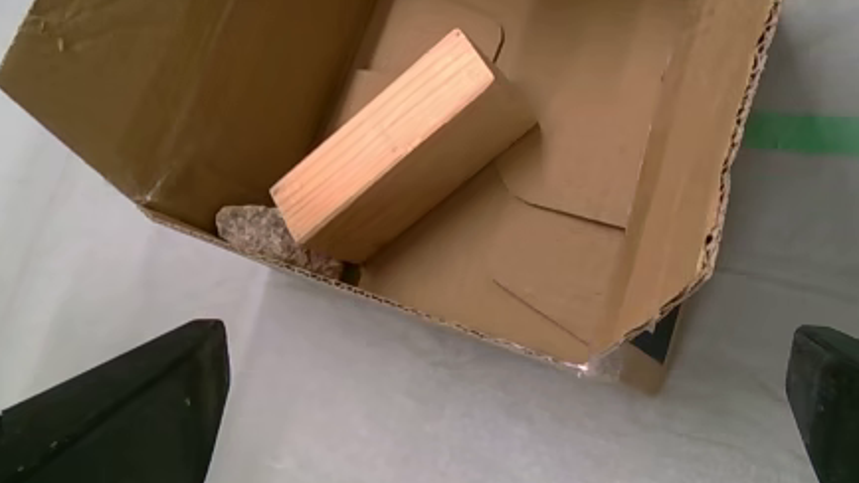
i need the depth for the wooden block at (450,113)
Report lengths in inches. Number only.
13.6
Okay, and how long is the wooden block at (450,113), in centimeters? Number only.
12.2
